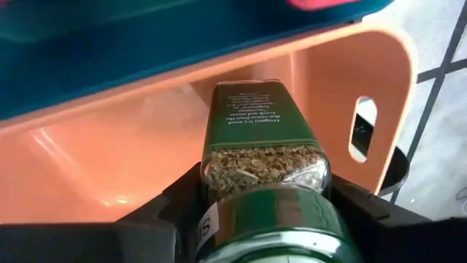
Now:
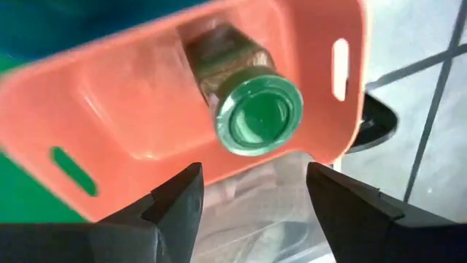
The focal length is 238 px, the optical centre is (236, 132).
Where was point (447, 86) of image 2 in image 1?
[437, 101]
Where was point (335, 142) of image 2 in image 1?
hidden
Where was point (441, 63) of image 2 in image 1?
[432, 80]
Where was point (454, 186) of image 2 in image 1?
[436, 197]
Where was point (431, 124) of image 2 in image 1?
[419, 137]
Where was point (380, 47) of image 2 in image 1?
hidden
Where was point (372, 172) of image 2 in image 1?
hidden
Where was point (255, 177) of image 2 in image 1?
hidden
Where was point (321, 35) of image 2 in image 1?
[345, 85]
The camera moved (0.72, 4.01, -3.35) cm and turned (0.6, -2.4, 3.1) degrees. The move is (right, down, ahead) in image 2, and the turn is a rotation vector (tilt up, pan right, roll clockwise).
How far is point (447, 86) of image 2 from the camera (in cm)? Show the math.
Same point in image 1: (437, 101)
Lens distortion: small
Without the rotation = (437, 101) rotated by (-0.6, 2.4, -3.1) degrees = (452, 91)
Disparity in x = 452 - 447 = 5 px, too small to triangulate
Depth ≈ 155.0 cm
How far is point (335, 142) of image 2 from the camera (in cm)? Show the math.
Same point in image 1: hidden, so can't triangulate
Depth ≈ 19.3 cm
